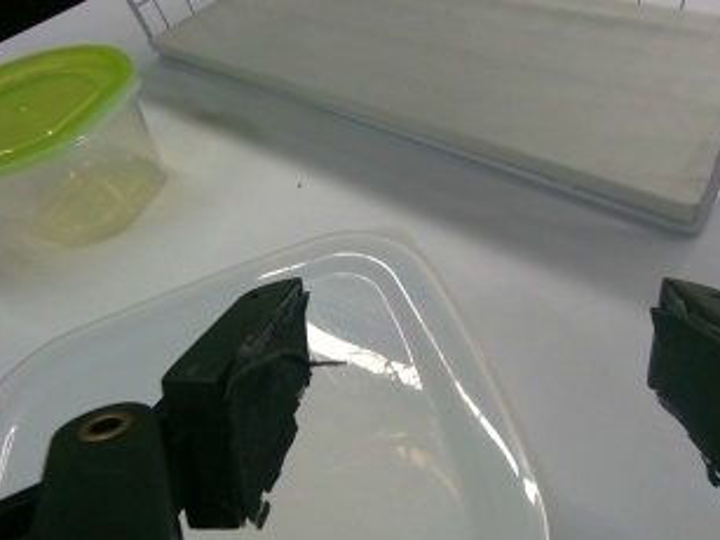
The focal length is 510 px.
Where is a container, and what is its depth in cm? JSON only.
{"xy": [48, 151], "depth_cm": 21.7}
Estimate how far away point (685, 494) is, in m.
0.155
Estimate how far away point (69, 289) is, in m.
0.245
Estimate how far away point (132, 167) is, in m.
0.266
